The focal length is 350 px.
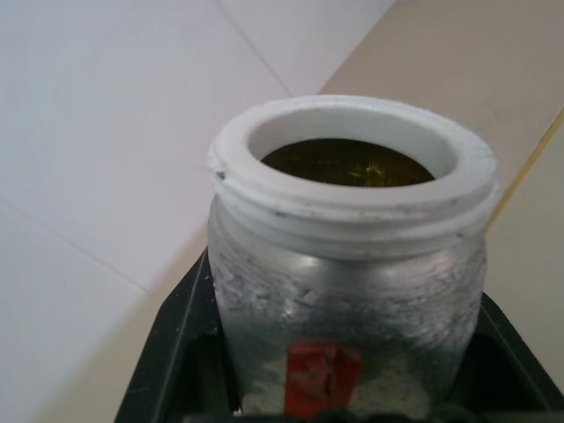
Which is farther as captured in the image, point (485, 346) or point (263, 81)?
point (263, 81)

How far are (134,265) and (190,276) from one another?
49.7 cm

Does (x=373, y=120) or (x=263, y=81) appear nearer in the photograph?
(x=373, y=120)

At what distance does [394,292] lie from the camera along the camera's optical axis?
0.05 meters

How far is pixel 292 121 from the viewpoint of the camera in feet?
0.21

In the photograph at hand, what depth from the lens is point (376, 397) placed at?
5.9 cm

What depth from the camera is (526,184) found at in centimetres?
23.4

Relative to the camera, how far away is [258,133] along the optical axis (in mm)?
61

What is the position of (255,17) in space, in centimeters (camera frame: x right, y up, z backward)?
(-4.3, 30.7, -53.5)

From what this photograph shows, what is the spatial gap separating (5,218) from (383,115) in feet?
1.75

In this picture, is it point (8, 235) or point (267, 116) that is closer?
point (267, 116)

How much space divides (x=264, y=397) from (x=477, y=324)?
0.04 metres

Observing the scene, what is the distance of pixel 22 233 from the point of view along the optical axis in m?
0.45

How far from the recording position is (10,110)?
0.41 meters

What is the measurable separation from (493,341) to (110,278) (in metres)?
0.54

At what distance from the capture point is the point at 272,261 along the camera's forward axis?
2.13 inches

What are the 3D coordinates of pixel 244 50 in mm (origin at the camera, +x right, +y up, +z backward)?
(-60, 255, -537)

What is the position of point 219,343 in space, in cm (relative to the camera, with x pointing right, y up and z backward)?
(-1.1, -2.3, -6.1)

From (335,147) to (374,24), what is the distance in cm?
67.2

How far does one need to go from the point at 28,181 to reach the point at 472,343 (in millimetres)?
528

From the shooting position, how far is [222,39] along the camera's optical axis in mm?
519
